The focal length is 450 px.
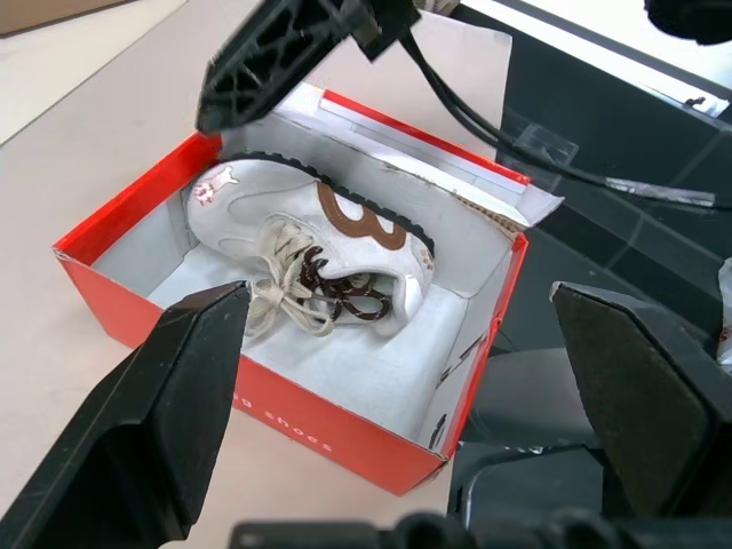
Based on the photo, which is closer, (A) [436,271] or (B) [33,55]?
(A) [436,271]

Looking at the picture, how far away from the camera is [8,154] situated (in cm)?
32.9

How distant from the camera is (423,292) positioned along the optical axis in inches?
10.77

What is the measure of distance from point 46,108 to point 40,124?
0.020 m

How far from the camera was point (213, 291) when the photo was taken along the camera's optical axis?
97 millimetres

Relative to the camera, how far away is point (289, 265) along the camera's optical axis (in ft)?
0.856

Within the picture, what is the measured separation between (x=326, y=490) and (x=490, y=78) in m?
0.470

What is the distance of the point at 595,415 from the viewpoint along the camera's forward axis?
87 mm

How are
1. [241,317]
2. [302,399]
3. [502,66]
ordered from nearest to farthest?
[241,317], [302,399], [502,66]

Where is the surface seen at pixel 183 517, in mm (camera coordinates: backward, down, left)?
(-68, 37, 28)

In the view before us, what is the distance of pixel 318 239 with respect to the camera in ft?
0.867

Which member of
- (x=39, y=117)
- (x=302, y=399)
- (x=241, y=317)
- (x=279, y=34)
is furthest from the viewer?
(x=39, y=117)

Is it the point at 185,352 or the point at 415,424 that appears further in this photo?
the point at 415,424

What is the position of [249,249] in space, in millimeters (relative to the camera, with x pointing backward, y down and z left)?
(-273, -15, 70)

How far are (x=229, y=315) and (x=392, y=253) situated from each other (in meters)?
0.185

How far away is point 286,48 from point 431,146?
0.521 ft

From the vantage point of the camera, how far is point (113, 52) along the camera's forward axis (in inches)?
16.76

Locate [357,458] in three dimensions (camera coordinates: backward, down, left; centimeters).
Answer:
(-21.9, 9.0, 0.4)

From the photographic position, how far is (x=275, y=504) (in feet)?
0.736

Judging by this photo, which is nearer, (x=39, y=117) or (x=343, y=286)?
(x=343, y=286)

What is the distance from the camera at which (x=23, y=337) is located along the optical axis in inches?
9.89

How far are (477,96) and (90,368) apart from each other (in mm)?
438

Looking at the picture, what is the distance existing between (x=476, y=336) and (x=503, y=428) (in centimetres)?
23.6
